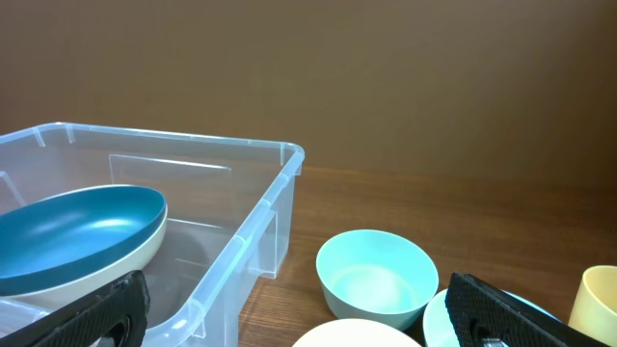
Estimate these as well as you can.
**Question:** Which gripper side, right or left, should face away from the yellow cup for a sideways push, as the camera sees it?
**Answer:** left

**Question:** Shifting the gripper to the camera's right: is that moving closer to the yellow cup?
**Answer:** yes

